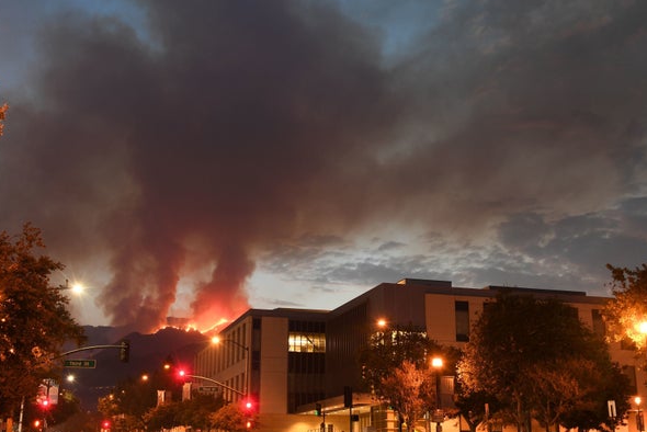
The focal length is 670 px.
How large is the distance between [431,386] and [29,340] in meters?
34.0

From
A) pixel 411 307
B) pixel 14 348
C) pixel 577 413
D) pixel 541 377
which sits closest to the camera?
pixel 14 348

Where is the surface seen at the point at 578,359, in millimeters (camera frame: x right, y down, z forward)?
(18274, 10258, 47208)

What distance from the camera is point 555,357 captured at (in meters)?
46.4

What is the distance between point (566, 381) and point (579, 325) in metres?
21.0

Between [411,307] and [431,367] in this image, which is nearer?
[431,367]

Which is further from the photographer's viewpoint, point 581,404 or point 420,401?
point 420,401

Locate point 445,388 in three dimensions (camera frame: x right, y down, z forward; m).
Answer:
(7.72, 10.90, 41.65)

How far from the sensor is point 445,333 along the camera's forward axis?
7697cm

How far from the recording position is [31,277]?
20323mm

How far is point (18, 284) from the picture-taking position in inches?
718

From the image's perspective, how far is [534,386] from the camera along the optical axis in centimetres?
3955

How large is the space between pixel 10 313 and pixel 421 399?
111 ft

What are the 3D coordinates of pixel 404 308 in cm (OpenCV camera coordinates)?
(949, 1091, 7792)

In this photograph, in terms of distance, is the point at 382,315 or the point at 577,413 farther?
the point at 382,315

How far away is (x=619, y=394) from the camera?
6116cm

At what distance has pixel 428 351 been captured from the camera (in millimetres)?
53735

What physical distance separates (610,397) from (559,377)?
28560mm

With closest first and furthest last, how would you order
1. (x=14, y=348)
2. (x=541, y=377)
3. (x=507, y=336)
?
(x=14, y=348), (x=541, y=377), (x=507, y=336)

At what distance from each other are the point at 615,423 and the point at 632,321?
34704 millimetres

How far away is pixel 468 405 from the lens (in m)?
56.3

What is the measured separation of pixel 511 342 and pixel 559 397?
261 inches

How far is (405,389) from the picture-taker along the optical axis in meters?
47.2
